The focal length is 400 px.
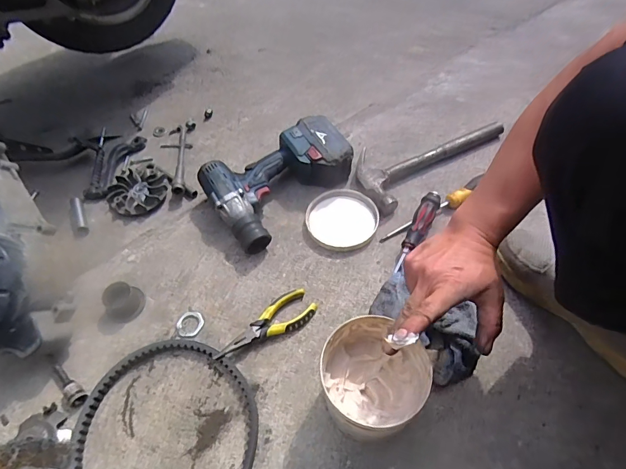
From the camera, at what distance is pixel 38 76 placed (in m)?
0.923

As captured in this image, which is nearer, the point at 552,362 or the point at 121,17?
the point at 552,362

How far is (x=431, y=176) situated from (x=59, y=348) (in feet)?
2.155

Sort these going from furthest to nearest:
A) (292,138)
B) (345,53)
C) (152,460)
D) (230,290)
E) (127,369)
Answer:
(345,53), (292,138), (230,290), (127,369), (152,460)

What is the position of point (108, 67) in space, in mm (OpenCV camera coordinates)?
(-505, -414, 987)

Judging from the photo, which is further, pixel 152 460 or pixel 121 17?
pixel 121 17

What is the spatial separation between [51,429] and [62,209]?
0.383 metres

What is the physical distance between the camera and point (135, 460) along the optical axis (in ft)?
1.618

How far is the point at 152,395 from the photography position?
53.9 cm

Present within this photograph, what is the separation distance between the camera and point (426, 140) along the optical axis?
78.3cm

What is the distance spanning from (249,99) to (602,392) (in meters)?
0.796

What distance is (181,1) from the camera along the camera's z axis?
42.31 inches

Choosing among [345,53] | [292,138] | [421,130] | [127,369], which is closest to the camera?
[127,369]

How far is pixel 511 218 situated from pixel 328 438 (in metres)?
0.339

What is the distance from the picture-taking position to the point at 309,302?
0.603 meters

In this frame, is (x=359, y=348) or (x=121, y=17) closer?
(x=359, y=348)

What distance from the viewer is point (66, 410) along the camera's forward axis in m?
0.528

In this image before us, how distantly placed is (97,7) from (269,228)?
581mm

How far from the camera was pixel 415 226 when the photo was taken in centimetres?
63.1

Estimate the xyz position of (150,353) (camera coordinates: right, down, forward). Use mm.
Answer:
(-227, 166, 558)

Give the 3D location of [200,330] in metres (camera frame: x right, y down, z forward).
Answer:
(-0.165, 0.142, 0.586)

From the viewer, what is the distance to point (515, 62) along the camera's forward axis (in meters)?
0.908

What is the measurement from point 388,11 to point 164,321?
3.003 feet
